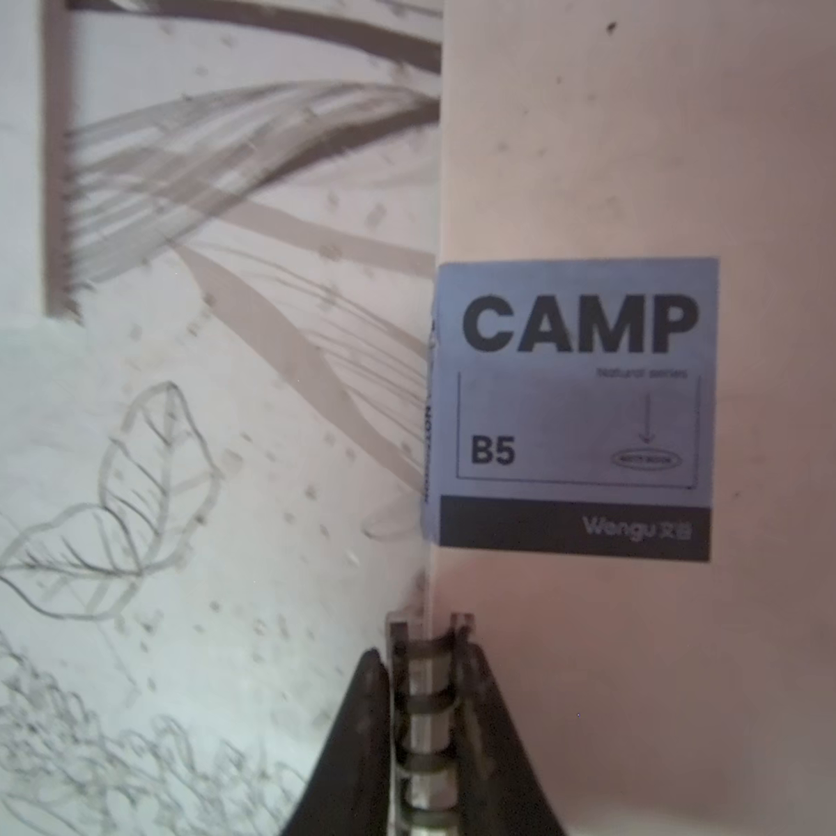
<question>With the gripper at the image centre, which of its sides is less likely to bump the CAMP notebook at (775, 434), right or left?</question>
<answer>Left.</answer>
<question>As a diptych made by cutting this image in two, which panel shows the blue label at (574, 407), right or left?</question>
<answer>Right.</answer>
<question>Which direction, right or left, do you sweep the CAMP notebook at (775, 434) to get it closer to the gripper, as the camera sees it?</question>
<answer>Left.</answer>
